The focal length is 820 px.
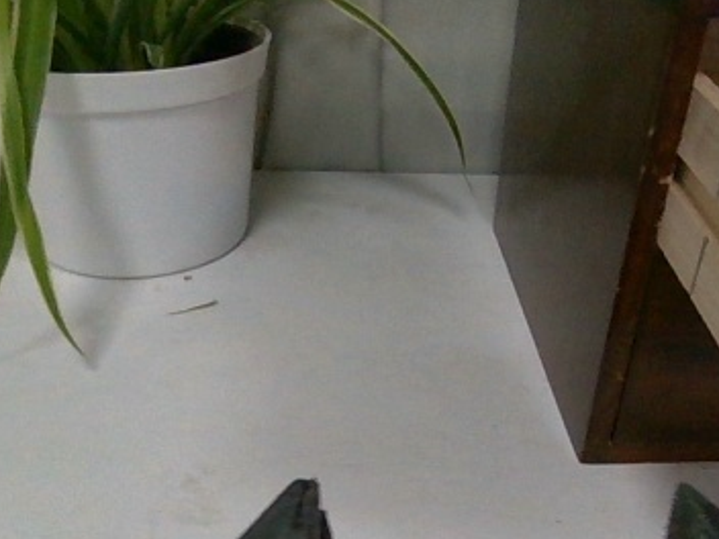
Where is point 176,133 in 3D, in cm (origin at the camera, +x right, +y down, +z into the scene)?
(-10.2, -7.5, 47.4)

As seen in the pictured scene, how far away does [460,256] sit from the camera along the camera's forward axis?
1.834ft

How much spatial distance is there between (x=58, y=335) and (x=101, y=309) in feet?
0.11

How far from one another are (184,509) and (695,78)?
262 mm

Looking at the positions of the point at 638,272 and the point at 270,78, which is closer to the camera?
the point at 638,272

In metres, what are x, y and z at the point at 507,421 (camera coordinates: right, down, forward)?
(0.074, 0.076, 0.397)

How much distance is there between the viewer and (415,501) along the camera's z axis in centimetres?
34.7

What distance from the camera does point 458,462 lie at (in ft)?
1.21

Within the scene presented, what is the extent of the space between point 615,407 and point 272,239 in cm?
29.8

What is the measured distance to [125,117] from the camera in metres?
0.45

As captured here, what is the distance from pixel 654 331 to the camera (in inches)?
12.95

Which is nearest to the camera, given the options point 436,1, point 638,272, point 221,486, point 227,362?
point 638,272

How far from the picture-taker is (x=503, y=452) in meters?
0.38

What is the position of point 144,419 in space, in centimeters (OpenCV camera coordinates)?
(-10.5, 7.4, 40.0)

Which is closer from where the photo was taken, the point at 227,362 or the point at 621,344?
the point at 621,344

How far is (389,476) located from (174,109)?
236mm

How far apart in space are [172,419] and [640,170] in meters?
0.24

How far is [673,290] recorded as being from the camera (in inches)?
12.60

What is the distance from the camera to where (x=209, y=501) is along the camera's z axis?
348 mm

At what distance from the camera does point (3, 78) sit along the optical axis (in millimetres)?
382

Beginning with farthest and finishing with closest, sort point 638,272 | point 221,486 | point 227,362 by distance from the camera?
point 227,362 > point 221,486 > point 638,272

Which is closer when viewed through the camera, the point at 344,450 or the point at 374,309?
the point at 344,450

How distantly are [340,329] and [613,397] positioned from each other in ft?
0.58
